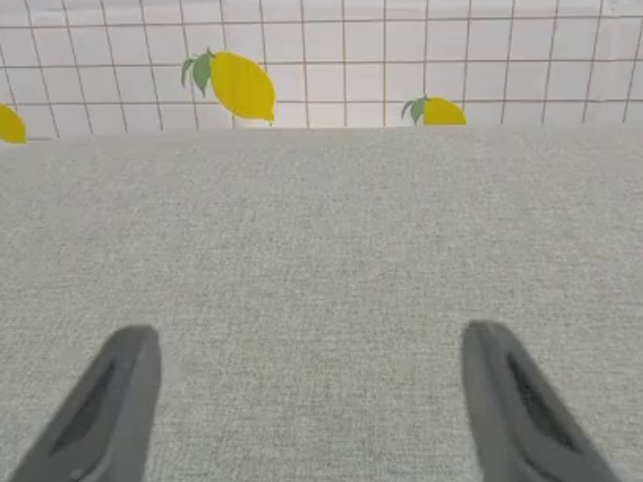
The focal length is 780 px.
Identify whichever of the surface at (218,463) and the surface at (579,56) lies farther from the camera.
Answer: The surface at (579,56).
Of the surface at (152,94) and the surface at (416,446), which lies nearer to the camera?
Answer: The surface at (416,446).
Is the surface at (493,376) more in the foreground than the surface at (122,124)? Yes or no?
Answer: Yes.
From the camera, how far is the surface at (45,179)?
Answer: 45 centimeters.
Give me the direct distance from the surface at (416,446) to the surface at (152,94).
Answer: 84 centimeters.
